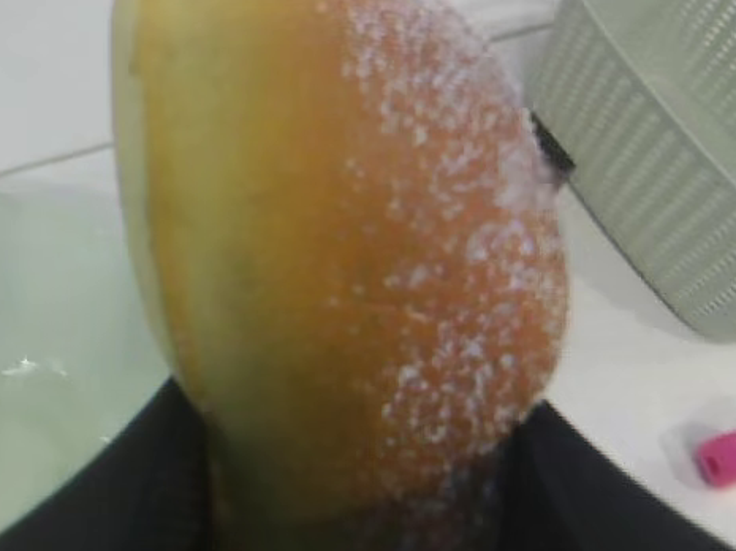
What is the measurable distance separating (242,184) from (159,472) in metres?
0.033

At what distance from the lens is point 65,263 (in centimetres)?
30.5

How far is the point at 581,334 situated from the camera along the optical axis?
1.312ft

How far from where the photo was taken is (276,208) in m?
0.080

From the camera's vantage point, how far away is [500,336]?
89 mm

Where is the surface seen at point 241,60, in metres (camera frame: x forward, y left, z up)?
(0.080, 0.013, 0.023)

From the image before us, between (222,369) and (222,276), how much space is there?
0.011 m

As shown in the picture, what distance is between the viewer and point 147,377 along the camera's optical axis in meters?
0.312

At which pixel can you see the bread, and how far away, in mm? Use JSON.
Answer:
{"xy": [345, 219], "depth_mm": 81}

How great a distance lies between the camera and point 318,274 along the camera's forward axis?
8.1 centimetres

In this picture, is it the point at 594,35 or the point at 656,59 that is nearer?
the point at 594,35

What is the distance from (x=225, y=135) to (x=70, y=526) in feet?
0.134

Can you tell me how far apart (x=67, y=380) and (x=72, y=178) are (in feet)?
0.344

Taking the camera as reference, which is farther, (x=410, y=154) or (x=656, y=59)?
(x=656, y=59)

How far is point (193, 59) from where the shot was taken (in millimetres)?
81

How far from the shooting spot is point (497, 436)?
95mm

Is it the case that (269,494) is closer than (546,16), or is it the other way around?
(269,494)

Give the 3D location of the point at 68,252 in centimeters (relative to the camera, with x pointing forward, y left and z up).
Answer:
(30.3, 11.8, 0.9)
